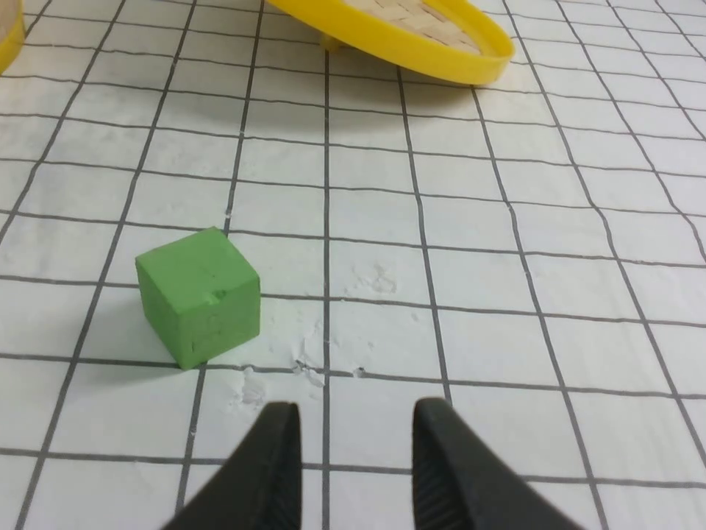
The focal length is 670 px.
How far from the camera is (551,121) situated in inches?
16.54

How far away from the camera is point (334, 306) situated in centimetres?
28.6

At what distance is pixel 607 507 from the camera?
232 mm

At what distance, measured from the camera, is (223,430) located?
23.5cm

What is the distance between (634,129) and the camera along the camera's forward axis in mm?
423

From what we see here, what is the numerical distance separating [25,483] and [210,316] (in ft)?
0.26

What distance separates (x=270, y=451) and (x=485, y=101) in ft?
1.22

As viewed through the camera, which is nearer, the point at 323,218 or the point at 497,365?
the point at 497,365

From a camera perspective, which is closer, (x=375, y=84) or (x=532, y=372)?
(x=532, y=372)

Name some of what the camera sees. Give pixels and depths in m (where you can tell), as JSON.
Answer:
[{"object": "green cube", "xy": [198, 294], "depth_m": 0.233}, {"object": "lid", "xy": [403, 29]}]

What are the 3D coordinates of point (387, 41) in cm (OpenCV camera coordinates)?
(1.7, -11.2, 33.9)

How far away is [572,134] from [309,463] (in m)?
0.28

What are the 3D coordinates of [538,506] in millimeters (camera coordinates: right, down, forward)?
(22, 29, 81)

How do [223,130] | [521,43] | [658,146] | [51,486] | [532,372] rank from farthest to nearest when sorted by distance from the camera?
[521,43], [658,146], [223,130], [532,372], [51,486]

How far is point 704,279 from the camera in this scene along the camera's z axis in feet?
1.07

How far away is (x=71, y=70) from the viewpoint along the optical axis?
0.40m

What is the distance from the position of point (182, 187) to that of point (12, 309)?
0.337 ft

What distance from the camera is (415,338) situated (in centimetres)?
27.8
